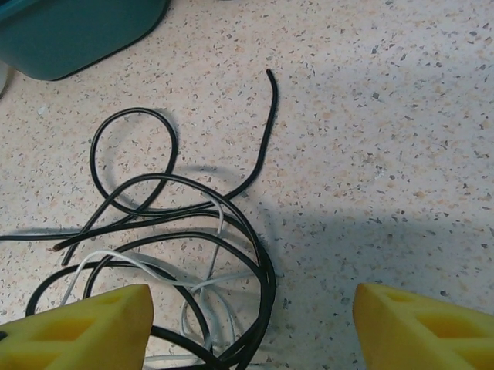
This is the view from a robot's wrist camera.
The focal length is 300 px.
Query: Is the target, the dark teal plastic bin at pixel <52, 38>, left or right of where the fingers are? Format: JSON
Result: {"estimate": "left"}
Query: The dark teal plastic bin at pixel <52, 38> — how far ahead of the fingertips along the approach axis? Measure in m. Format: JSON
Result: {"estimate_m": 0.166}
